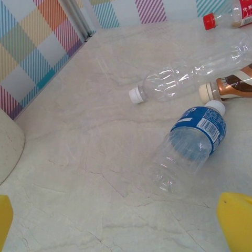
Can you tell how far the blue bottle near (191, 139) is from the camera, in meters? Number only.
0.255

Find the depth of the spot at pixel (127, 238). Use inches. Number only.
10.5

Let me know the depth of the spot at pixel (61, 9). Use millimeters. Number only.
711

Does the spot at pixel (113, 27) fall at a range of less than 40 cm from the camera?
no

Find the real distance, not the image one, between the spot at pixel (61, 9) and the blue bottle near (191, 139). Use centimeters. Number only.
69.9

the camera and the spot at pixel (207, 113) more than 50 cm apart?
no

